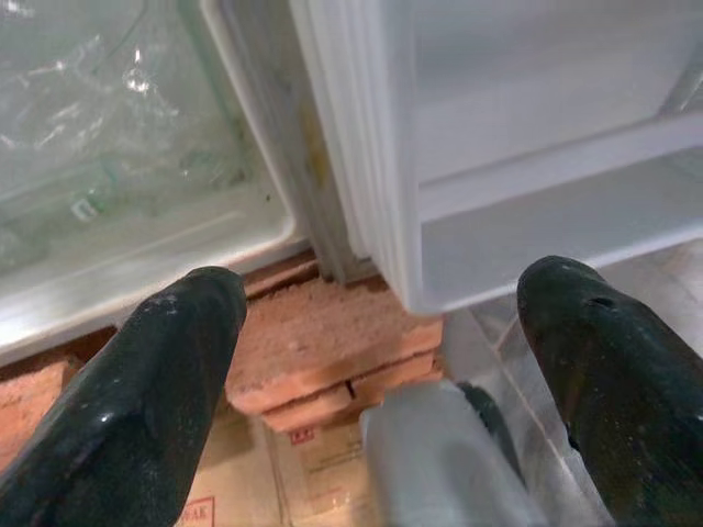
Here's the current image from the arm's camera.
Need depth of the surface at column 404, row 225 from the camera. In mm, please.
225
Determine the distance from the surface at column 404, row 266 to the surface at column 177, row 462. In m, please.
0.199
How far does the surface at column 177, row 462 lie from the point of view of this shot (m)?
0.068
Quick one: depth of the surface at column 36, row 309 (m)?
0.419
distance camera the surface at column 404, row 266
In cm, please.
25.7
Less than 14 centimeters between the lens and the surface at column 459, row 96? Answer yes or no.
no
